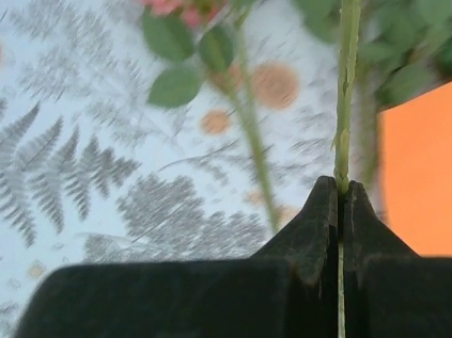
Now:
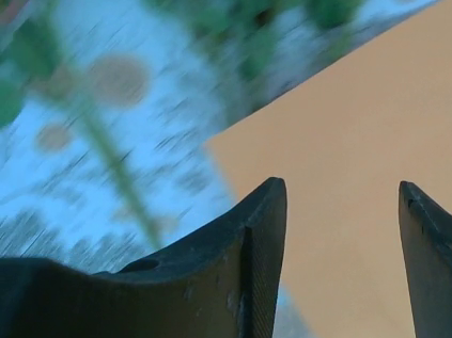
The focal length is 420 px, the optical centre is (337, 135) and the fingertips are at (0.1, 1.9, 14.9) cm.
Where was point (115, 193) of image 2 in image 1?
[251, 179]
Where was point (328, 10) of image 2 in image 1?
out of view
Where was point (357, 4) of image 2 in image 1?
out of view
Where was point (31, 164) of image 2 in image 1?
[194, 140]
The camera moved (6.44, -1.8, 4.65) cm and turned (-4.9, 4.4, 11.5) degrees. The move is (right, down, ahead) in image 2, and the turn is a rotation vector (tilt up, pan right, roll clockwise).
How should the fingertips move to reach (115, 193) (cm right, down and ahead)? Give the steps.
Same point in image 1: (251, 179)
Lens distortion: small
Without the rotation = (251, 179) rotated by (4.9, -4.4, -11.5) degrees = (225, 163)
Shift in x = 225 - 115 = 110 px
Pixels from centre = 225 - 337 = -112 px
Depth = (focal length · move right - pixels from centre · move ahead) / shift = (420 · 6.44 - (-112) · 4.65) / 110 = (2704.8 - (-520.8)) / 110 = 3225.6 / 110 = 29.3 cm
Right of the camera ≈ -15.7 cm
Down from the camera ≈ 4.1 cm
From the fingertips = (right, down, depth) - fingertips = (-15.7, 4.1, 29.3) - (0.1, 1.9, 14.9) = (-15.8, 2.2, 14.4) cm
Would the fingertips close on that exact spot? no
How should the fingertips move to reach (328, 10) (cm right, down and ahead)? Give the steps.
Same point in image 1: out of view, so can't triangulate
Depth ≈ 32.7 cm
Right of the camera = (x - centre x) · depth / focal length = (328 - 337) · 32.7 / 420 = -0.7 cm
Down from the camera = (y - centre y) · depth / focal length = (10 - 135) · 32.7 / 420 = -9.7 cm
From the fingertips = (right, down, depth) - fingertips = (-0.7, -9.7, 32.7) - (0.1, 1.9, 14.9) = (-0.8, -11.6, 17.8) cm
Would the fingertips close on that exact spot? no
